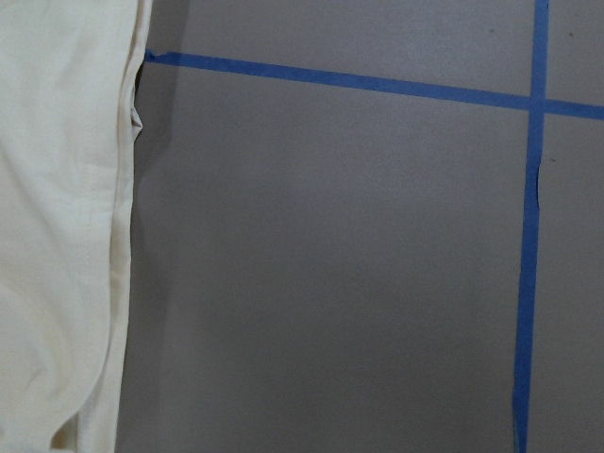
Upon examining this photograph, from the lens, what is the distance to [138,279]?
0.897ft

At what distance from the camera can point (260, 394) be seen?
10.15 inches

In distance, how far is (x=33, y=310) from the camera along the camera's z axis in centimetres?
26.8

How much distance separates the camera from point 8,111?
0.286 meters

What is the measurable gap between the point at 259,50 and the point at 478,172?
0.557 feet

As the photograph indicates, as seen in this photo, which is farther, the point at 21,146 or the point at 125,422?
the point at 21,146

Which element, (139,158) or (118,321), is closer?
(118,321)

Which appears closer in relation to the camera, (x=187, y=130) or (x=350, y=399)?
(x=350, y=399)

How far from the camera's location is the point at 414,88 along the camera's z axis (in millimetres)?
295

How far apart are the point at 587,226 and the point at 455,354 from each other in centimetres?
11.7

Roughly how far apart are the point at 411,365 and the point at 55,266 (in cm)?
22.7

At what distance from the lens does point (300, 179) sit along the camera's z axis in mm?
284

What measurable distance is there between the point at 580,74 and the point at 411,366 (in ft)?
0.741

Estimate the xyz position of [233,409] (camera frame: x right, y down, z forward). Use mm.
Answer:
(-41, 108, 256)

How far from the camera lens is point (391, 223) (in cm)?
27.6

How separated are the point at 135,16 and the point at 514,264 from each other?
29.7cm

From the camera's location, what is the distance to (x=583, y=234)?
0.271 m

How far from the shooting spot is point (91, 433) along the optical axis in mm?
254

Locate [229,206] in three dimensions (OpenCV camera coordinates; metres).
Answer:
(-0.047, -0.012, 0.282)

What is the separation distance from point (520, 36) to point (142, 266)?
29.7 cm

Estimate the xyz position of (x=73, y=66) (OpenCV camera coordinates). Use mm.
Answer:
(-157, -108, 297)
